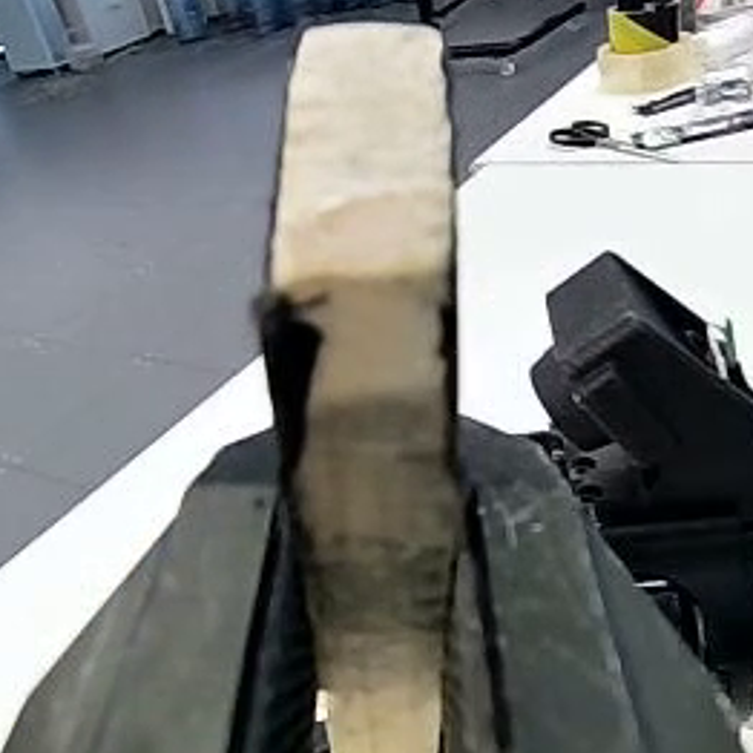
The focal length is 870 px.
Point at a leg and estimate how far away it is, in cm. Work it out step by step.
Location: (360, 323)
Edge pixels: (297, 461), (455, 458)
Size in pixels = sqrt((455 - 297)^2 + (461 - 458)^2) = 158 px
True size: about 1.2 cm
Depth = focal length * true size / size in pixels = 870 * 1.2 / 158 = 6.6 cm
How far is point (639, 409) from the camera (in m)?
0.20
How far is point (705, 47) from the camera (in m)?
1.05
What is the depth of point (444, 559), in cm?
7.4
